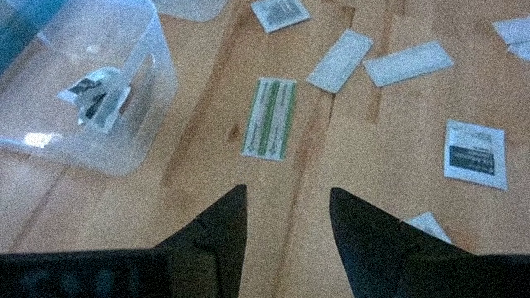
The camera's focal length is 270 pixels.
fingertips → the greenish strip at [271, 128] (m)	0.149
